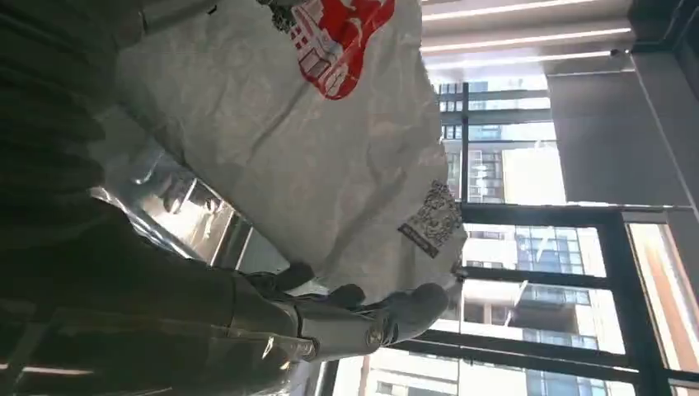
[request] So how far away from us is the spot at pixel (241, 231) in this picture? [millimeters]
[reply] 373 millimeters
